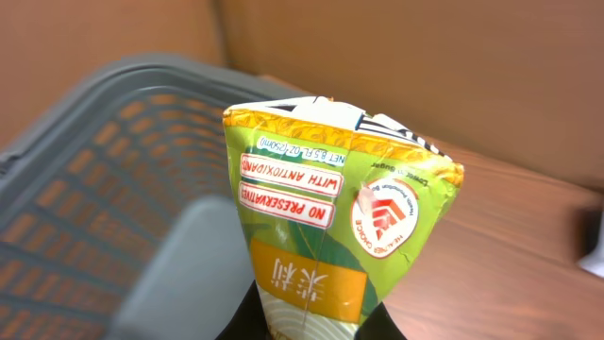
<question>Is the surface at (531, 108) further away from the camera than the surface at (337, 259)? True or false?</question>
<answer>True</answer>
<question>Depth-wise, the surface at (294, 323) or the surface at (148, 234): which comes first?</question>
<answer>The surface at (294, 323)</answer>
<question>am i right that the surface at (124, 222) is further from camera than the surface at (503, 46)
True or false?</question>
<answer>False</answer>
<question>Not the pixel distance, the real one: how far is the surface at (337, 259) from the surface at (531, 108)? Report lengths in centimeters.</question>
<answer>About 57.6 centimeters</answer>
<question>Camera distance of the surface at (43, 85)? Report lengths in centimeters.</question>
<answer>About 42.0 centimeters</answer>
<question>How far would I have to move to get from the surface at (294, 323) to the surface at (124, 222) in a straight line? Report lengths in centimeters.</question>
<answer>About 37.9 centimeters</answer>
